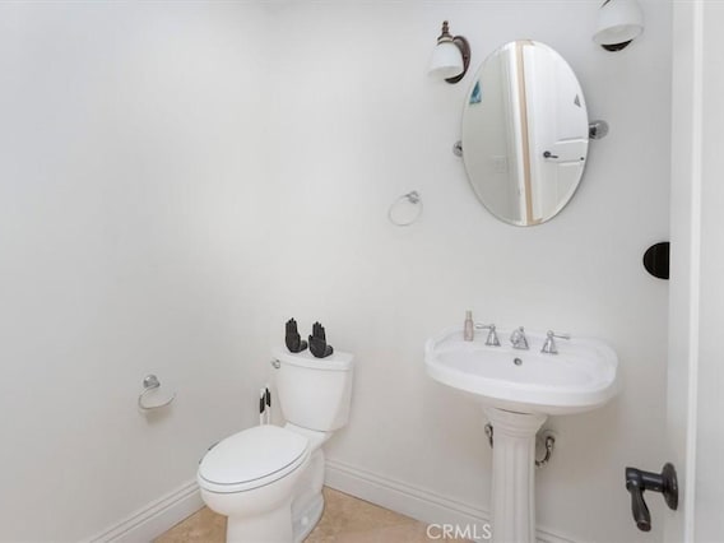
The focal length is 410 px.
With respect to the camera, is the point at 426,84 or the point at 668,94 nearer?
the point at 668,94

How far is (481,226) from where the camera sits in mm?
1654

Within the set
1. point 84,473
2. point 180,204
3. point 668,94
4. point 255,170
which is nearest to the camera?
point 668,94

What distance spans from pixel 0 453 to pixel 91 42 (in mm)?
1439

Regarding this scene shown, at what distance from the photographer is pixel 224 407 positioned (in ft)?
6.86

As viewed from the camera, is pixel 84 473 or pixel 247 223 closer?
pixel 84 473

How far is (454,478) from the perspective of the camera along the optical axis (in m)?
1.77

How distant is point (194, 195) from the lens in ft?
6.25

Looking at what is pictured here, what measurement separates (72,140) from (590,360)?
6.42 feet

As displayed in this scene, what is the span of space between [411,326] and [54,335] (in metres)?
1.36

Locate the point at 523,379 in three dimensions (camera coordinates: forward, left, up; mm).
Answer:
(1432, -567, -378)

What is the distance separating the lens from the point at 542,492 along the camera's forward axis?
1.58 m

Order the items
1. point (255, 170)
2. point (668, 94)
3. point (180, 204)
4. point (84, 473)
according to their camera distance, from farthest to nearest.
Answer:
point (255, 170) > point (180, 204) > point (84, 473) > point (668, 94)

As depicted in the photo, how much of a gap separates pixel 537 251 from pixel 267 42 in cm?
177

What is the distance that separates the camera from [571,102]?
56.0 inches

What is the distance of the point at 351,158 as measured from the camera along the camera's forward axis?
1.97 m

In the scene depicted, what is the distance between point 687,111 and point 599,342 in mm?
1089

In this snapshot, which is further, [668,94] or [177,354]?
[177,354]

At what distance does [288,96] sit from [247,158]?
0.40 metres

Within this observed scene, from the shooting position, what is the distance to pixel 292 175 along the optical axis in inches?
86.0

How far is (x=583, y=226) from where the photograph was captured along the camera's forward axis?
4.77ft

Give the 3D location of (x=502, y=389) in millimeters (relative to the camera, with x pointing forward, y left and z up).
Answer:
(1145, -396, -331)

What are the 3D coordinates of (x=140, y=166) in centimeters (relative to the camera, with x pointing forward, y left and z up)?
(170, 90, 43)
